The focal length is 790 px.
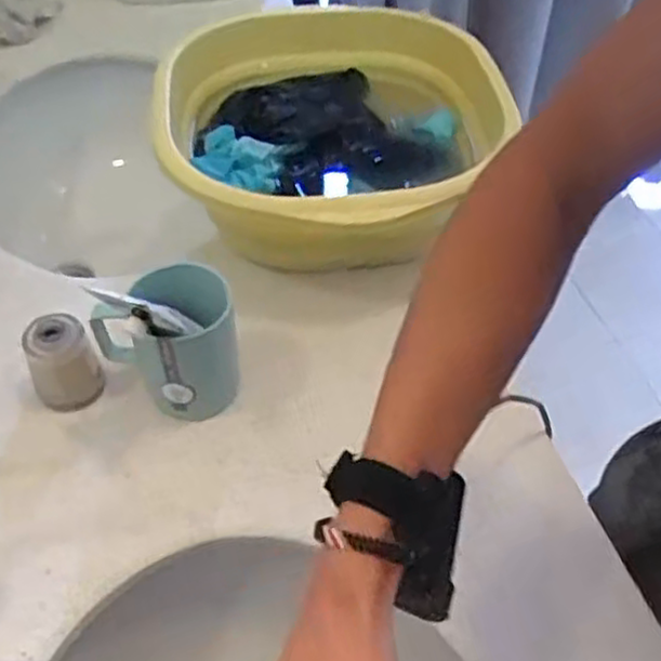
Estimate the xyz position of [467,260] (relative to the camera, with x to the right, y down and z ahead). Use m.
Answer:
(0.066, -0.034, 0.376)

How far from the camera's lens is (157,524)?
58.2 centimetres

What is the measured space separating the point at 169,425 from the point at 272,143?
0.298 meters

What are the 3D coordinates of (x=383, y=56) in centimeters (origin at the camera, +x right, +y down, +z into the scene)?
(5.9, -30.4, 87.6)

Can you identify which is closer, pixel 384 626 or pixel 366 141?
pixel 384 626

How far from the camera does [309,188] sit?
2.429ft

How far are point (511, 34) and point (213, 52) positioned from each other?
0.873m

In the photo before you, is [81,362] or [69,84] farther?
[69,84]

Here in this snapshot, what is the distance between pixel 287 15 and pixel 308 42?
0.038 metres

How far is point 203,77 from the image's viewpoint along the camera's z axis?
2.671 feet

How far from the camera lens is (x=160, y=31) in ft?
3.770

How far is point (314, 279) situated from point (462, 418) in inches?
14.61

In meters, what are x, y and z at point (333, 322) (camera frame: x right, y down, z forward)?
(0.003, -0.007, 0.723)

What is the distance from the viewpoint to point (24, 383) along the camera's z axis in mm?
655

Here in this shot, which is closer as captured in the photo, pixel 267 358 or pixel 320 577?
pixel 320 577

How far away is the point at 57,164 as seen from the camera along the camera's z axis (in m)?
1.011

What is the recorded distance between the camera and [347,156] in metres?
0.770

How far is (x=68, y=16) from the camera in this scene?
109.5 centimetres

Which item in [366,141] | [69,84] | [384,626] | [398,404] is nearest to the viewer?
[384,626]

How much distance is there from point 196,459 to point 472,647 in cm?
24.8

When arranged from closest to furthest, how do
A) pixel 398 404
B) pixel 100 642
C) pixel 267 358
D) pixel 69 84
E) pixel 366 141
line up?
pixel 398 404 < pixel 100 642 < pixel 267 358 < pixel 366 141 < pixel 69 84

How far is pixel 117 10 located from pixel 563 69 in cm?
90.5

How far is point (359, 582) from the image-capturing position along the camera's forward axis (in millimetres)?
346
